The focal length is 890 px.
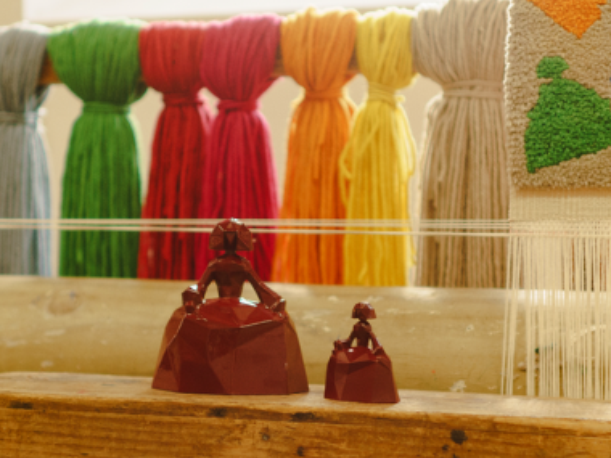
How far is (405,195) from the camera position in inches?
44.2

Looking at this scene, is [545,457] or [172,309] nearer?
[545,457]

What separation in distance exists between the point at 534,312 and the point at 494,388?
0.09m

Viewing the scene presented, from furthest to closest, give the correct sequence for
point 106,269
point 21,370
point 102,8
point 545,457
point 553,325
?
point 102,8, point 106,269, point 21,370, point 553,325, point 545,457

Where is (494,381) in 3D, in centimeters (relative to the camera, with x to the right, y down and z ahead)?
(19, 15, 89)

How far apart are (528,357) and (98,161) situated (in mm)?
663

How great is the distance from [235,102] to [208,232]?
184 millimetres

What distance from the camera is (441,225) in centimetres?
105

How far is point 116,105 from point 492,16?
1.75ft

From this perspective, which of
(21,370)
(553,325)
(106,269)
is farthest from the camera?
(106,269)

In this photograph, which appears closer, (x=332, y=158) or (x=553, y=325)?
(x=553, y=325)

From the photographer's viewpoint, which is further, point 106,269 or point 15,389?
point 106,269

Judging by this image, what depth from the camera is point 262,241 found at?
1.19m

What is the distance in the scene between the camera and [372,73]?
1.13 metres

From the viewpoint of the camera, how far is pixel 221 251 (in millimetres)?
845

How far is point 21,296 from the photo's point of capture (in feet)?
3.60

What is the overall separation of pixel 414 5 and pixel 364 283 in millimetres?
794

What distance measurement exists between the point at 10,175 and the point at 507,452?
0.87 meters

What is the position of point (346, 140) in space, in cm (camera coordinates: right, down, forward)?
(5, -11, 116)

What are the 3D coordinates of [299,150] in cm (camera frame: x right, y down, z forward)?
(-1, -10, 118)

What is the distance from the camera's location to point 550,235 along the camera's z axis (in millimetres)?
895

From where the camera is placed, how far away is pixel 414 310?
3.15 feet

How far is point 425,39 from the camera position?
109 centimetres
